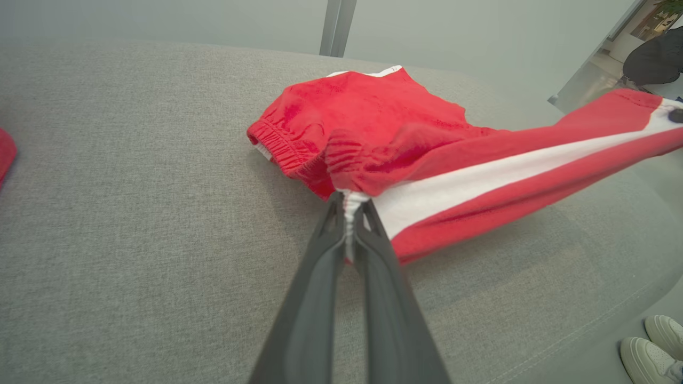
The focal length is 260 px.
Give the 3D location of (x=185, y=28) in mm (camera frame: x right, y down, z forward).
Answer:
(-362, -367, 592)

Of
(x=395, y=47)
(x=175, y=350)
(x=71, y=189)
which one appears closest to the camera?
(x=175, y=350)

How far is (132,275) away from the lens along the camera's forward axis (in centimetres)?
15.9

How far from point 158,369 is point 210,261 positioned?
6.4 centimetres

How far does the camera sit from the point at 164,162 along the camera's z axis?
8.34 inches

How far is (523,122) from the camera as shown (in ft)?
1.441

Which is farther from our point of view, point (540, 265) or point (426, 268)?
point (540, 265)

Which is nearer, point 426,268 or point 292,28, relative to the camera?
point 426,268

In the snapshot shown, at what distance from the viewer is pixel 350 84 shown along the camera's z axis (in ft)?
1.125

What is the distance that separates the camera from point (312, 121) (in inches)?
9.82

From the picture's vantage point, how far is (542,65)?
1004 millimetres

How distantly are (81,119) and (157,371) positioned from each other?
0.727ft

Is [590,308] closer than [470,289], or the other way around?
[470,289]

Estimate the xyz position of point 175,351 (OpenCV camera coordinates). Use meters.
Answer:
(-0.095, 0.096, 0.145)

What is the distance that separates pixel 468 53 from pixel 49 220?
3.462 feet

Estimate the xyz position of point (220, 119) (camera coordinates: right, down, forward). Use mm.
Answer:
(-120, -65, 258)

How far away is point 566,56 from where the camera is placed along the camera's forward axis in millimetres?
1007

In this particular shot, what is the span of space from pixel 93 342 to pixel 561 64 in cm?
148.9

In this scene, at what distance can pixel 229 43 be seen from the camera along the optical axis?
643mm

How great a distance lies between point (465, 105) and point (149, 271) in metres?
0.449

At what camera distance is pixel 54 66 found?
0.263 metres

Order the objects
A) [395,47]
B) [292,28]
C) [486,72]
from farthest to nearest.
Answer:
1. [486,72]
2. [395,47]
3. [292,28]

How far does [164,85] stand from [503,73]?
1124mm
